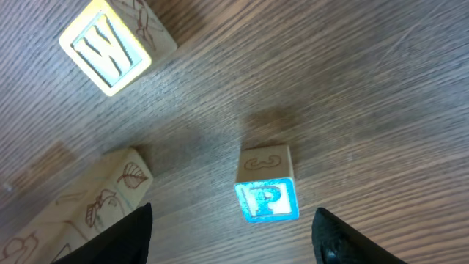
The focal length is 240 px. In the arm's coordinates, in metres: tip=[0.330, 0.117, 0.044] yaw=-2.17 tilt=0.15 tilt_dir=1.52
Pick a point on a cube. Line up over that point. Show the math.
Cube: pixel (264, 186)
Going straight down, the gripper lands at: (242, 156)
Error right in the image ≈ 0.013 m
Error up in the image ≈ -0.005 m
Image right, in the arm's axes = (cos(yaw), sin(yaw)) = (cos(-2.17), sin(-2.17)) = (-0.564, -0.826)
Image up, in the arm's axes = (-sin(yaw), cos(yaw)) = (0.826, -0.564)
Move = error right · image right + error up · image up = 0.013 · (-0.564, -0.826) + (-0.005) · (0.826, -0.564) = (-0.011, -0.008) m
Goal = tip + move = (0.330, 0.117) + (-0.011, -0.008) = (0.319, 0.109) m
Length of the move = √((-0.011)² + (-0.008)²) = 0.014 m
Lined up before moving (within 0.02 m)? 0.014 < 0.02, so yes
